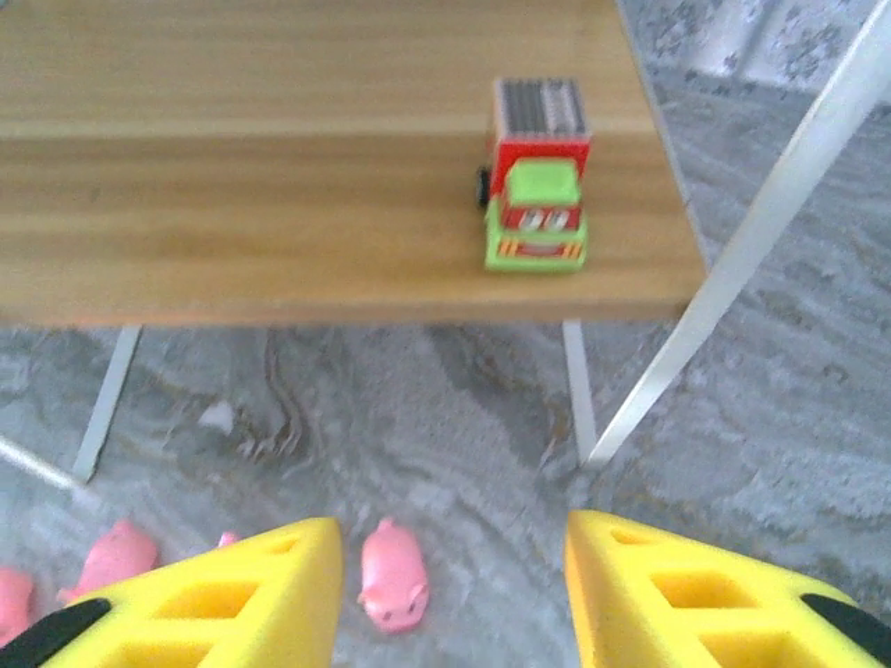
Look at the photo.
If this image were shown on a transparent display and viewed from its back, is the pink pig at pixel [394, 574] to the left or right of the truck at pixel [536, 176]?
right
If the pink pig at pixel [394, 574] were nudged slightly to the right in the image, would the gap between it and the truck at pixel [536, 176] in the photo shrink?
yes
In pixel coordinates with the origin at the top-left and y increasing downward, which has the smaller y value: the truck at pixel [536, 176] or the pink pig at pixel [394, 574]?
the truck
Sweeping upward from the bottom border of the picture, would the pink pig at pixel [394, 574] be reached before the truck at pixel [536, 176]?
yes
